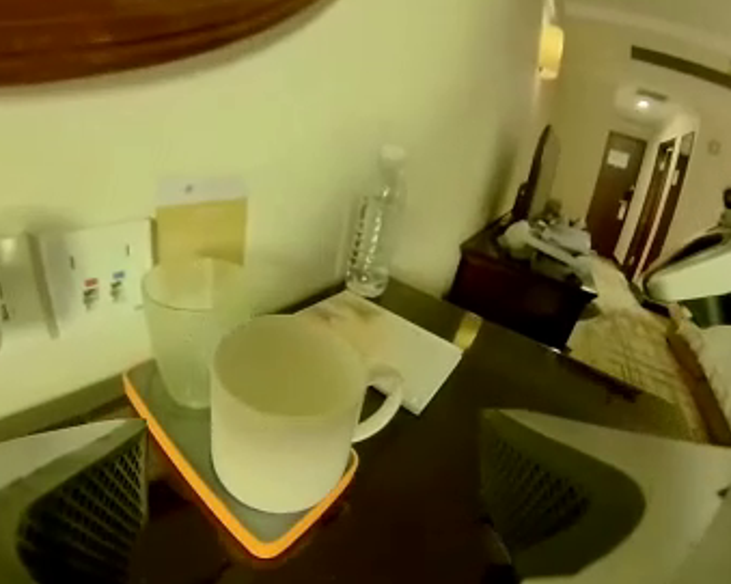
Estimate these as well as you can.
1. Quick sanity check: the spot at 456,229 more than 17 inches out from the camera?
Yes
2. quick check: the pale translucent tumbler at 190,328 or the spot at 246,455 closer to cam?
The spot at 246,455
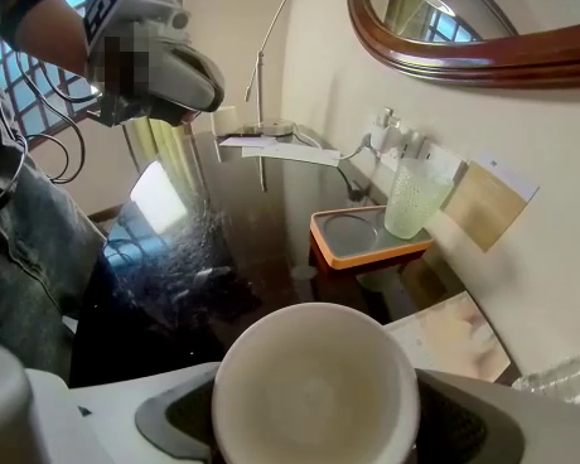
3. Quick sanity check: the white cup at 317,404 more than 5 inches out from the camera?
No
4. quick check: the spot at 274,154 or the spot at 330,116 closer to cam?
The spot at 274,154
